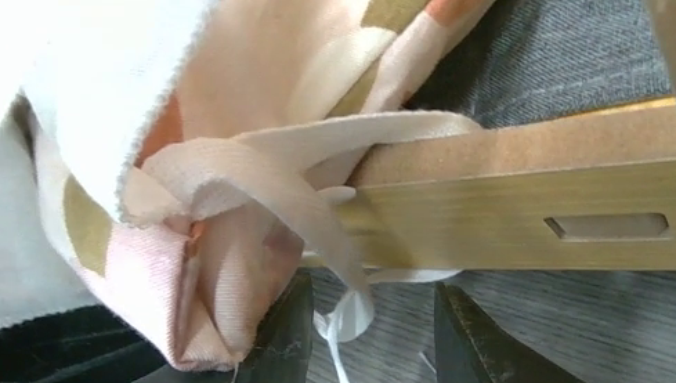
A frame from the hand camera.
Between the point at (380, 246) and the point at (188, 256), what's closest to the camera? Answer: The point at (188, 256), it seems.
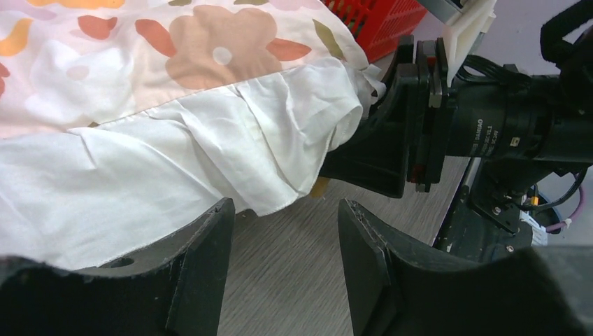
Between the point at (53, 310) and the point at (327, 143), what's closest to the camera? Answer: The point at (53, 310), it seems.
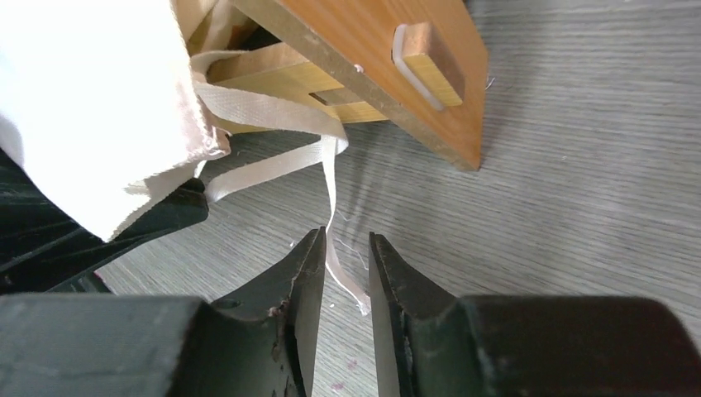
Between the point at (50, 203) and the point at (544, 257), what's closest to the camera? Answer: The point at (50, 203), it seems.
